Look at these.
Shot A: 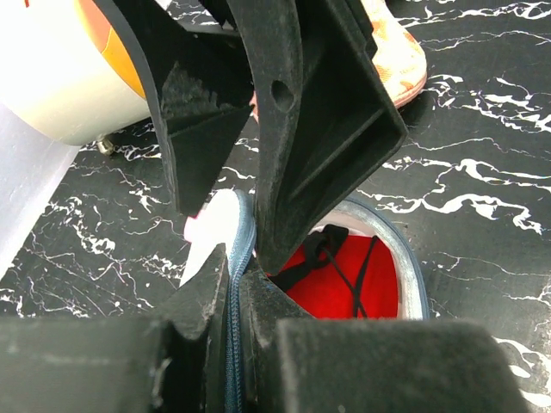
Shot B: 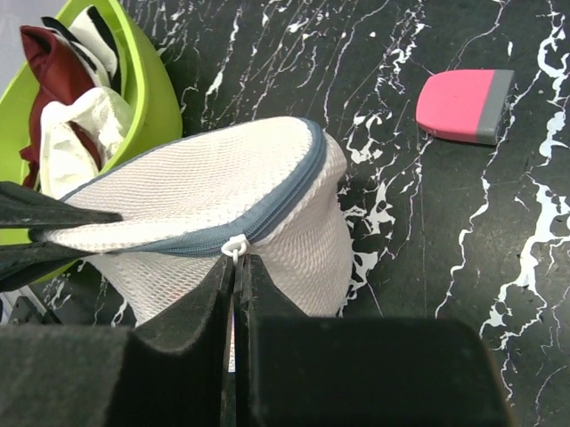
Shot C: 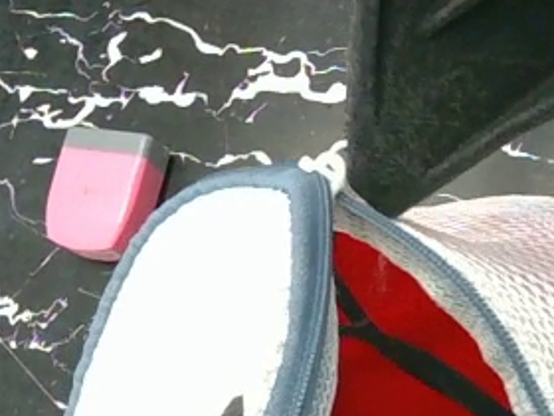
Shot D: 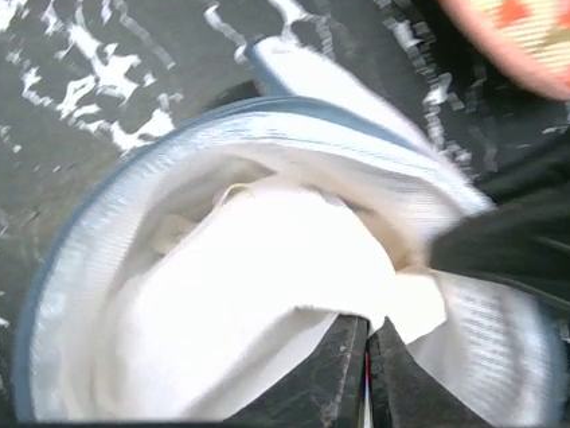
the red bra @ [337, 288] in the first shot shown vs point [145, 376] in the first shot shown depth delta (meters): 0.253
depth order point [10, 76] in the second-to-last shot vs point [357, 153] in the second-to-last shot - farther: point [10, 76] in the second-to-last shot
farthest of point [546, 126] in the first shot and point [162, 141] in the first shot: point [546, 126] in the first shot
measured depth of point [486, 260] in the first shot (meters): 0.345
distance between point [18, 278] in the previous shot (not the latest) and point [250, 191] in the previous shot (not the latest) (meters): 0.245
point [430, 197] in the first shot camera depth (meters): 0.388
